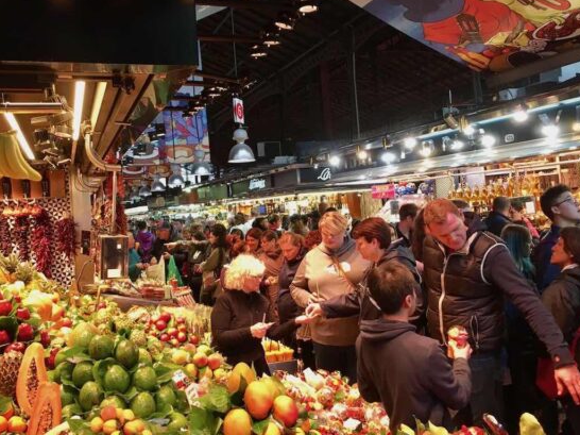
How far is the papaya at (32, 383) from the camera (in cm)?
213.7
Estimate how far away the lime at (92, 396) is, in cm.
207.8
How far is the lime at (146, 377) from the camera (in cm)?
215.8
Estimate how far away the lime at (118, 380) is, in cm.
212.1
